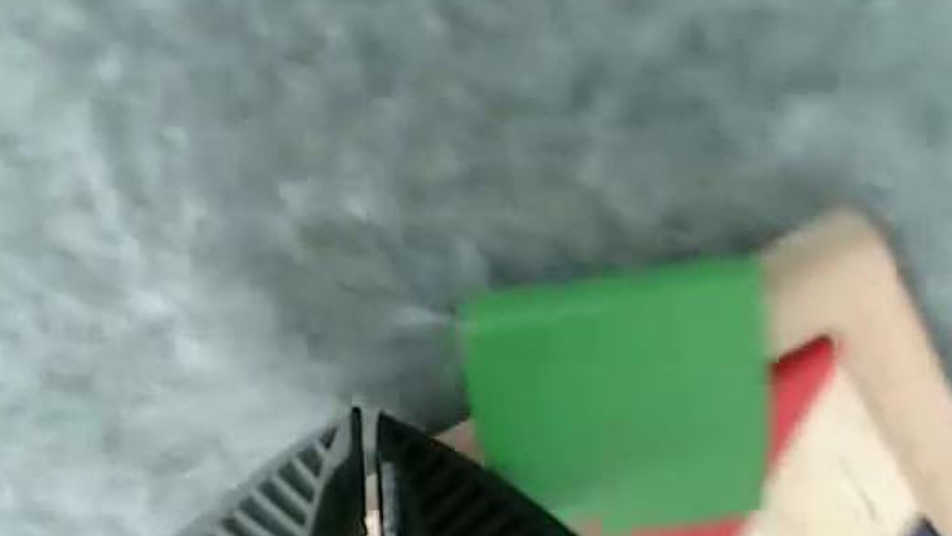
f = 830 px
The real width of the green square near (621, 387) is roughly 3.9 centimeters.
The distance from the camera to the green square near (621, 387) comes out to 11.0 centimeters.
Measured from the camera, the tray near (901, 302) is 11.1 centimeters away.
